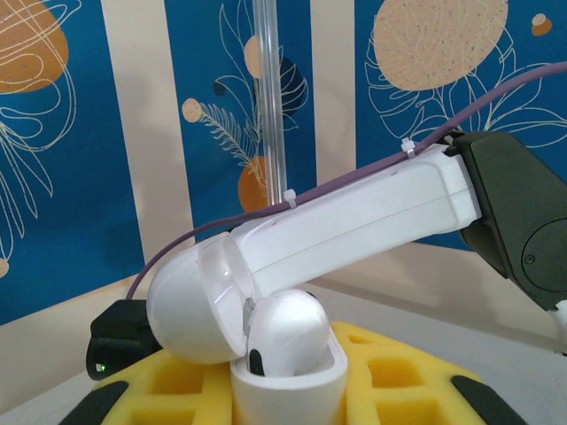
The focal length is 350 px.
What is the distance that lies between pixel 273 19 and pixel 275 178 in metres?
0.40

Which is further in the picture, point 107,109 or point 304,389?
point 107,109

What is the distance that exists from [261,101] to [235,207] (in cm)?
28.4

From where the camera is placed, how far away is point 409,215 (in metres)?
0.24

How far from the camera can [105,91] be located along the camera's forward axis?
1.973 feet

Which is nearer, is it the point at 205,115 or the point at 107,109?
the point at 107,109

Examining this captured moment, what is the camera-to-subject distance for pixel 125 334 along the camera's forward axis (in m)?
0.28

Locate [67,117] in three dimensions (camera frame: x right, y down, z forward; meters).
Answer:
(-0.351, -0.154, 0.560)

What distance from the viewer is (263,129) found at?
3.011 feet

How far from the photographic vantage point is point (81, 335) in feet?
1.99

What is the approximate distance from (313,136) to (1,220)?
641 mm

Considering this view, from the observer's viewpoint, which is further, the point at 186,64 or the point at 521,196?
the point at 186,64

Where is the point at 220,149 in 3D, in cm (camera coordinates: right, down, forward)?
(-14.9, -14.7, 81.4)

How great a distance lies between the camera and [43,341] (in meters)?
0.56

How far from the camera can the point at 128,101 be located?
0.64 meters

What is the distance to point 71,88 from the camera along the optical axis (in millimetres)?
560

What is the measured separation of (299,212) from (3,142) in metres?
0.50

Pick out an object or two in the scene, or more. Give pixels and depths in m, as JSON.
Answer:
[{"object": "white charging case", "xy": [288, 382], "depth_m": 0.054}]
